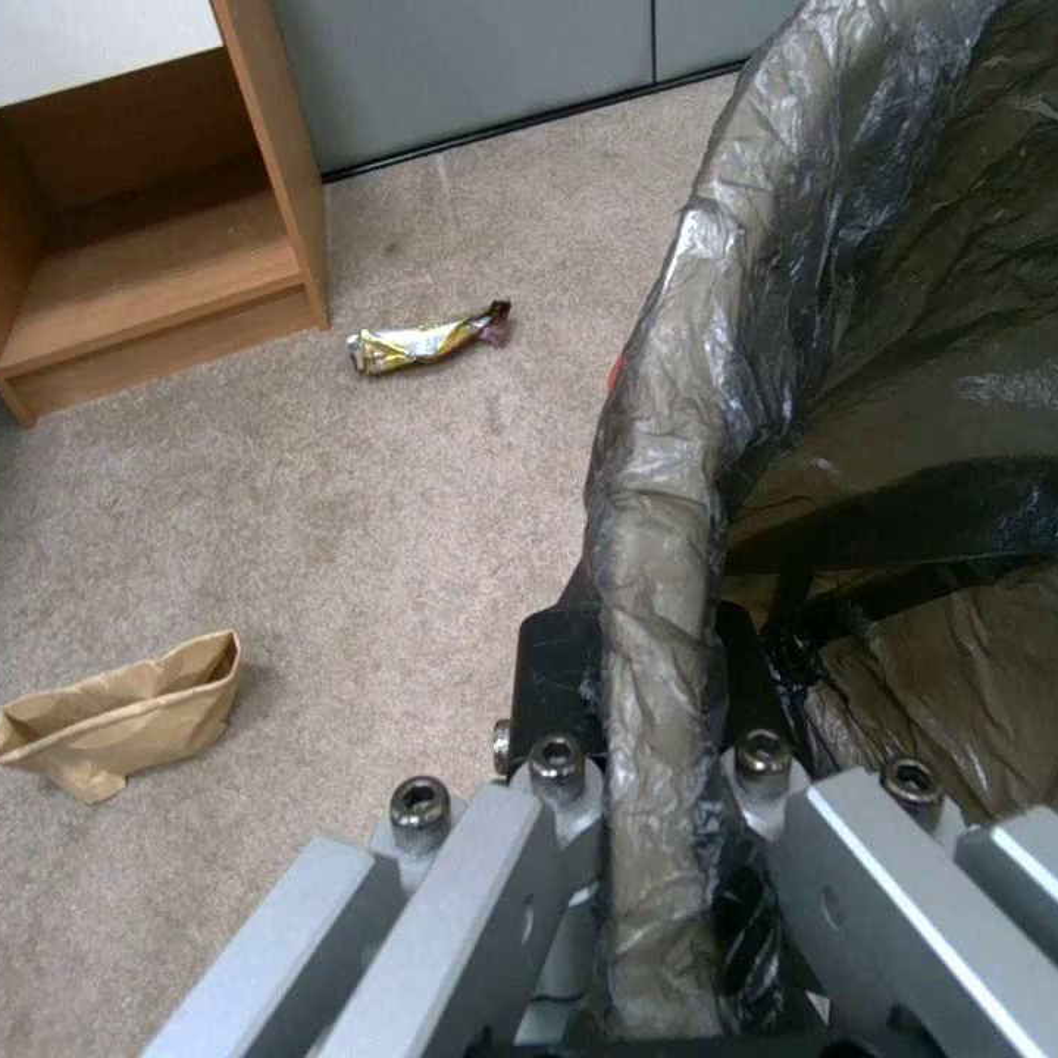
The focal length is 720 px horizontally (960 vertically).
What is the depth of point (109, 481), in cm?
88.6
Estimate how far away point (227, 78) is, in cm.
106.0
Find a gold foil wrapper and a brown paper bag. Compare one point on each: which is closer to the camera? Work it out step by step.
Gold foil wrapper: pixel (425, 338), depth: about 92.3 cm
Brown paper bag: pixel (121, 714), depth: about 62.7 cm
Compare the depths: 62.7 < 92.3
Closer: brown paper bag
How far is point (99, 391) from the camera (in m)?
0.98
